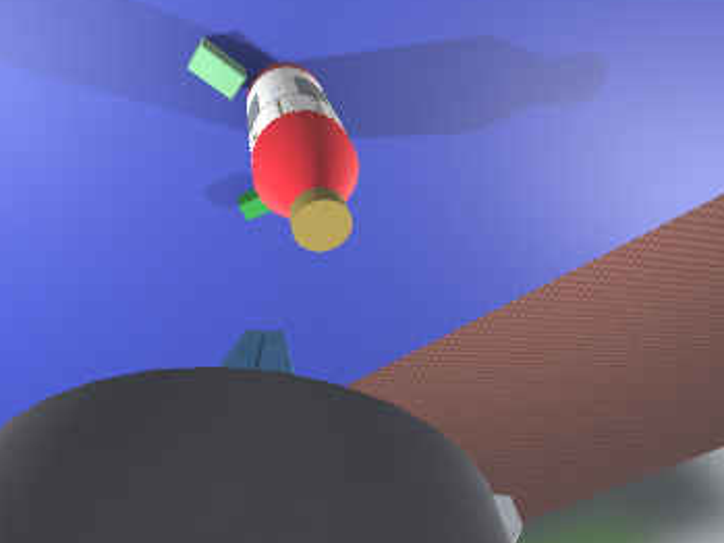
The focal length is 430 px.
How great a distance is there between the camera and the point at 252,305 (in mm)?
481

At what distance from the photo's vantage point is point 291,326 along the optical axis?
51.7 cm

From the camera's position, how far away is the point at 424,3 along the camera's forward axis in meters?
0.334

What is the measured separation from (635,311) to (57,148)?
2.598 metres

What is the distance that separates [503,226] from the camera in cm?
49.7

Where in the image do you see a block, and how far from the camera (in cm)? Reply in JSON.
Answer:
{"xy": [216, 69], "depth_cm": 29.7}

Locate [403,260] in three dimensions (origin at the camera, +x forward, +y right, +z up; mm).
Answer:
(493, 43, 13)

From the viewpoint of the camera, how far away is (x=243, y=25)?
30.9cm

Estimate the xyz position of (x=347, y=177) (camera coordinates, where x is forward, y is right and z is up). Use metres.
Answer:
(0.238, -0.010, 0.052)

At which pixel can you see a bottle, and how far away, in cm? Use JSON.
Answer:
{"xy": [301, 156], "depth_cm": 22.4}

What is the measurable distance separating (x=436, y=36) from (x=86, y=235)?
35.4 centimetres

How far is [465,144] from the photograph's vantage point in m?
0.420

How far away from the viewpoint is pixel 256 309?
1.597 ft

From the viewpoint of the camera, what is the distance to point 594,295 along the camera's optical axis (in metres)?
2.188

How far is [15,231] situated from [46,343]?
150 millimetres
